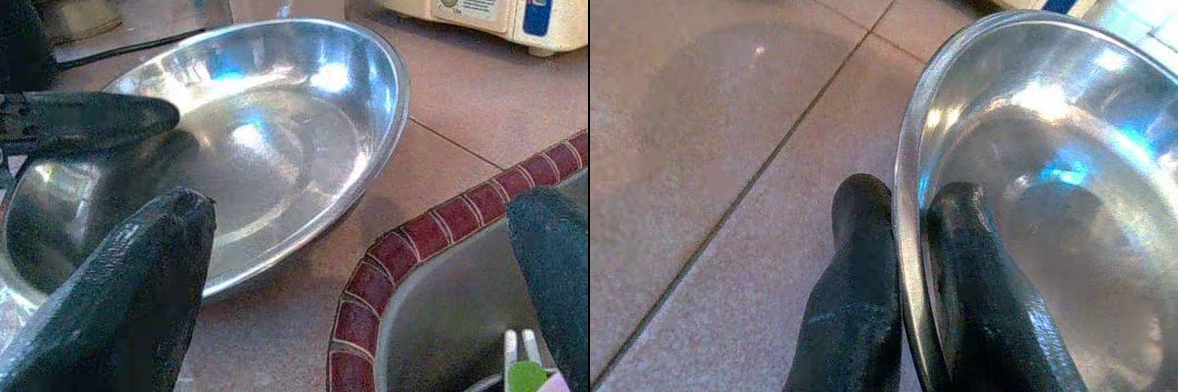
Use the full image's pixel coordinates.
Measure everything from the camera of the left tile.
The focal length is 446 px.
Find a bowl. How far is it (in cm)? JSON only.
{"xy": [252, 139], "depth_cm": 23.8}
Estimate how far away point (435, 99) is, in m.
0.298
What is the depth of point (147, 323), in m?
0.067
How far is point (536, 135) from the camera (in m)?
0.254
